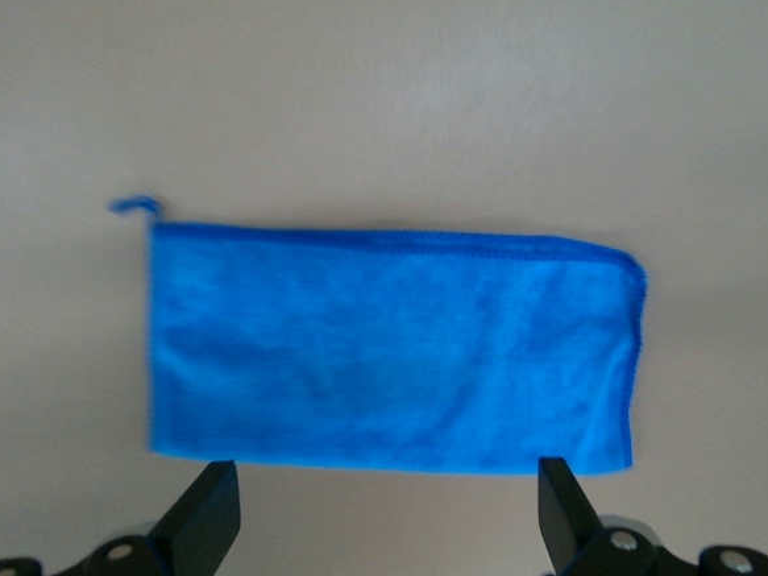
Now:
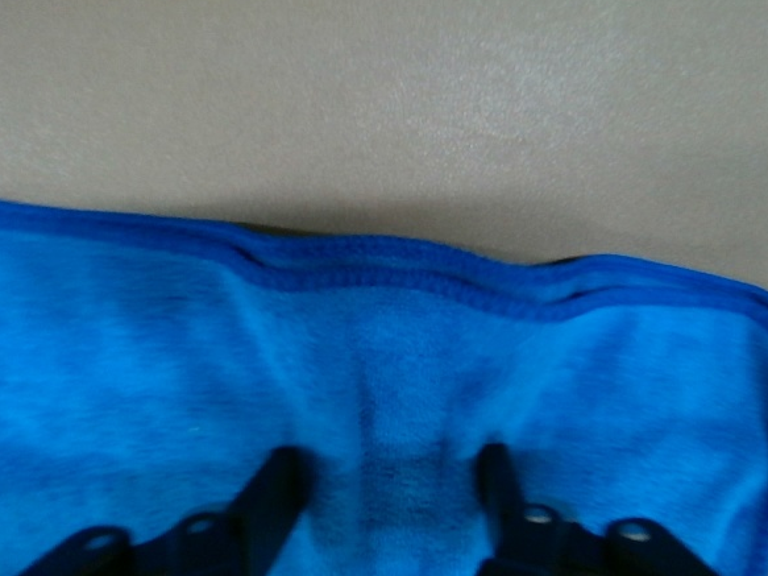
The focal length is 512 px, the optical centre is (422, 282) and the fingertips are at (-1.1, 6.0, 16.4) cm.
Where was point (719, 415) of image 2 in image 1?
[608, 314]
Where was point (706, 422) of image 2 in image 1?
[602, 317]
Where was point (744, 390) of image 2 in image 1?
[620, 302]
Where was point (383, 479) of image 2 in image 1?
[437, 349]
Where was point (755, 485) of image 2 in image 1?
[626, 348]
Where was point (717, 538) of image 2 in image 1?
[608, 375]
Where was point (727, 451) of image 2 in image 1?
[612, 331]
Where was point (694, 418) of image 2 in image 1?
[596, 315]
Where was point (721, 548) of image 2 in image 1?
[610, 381]
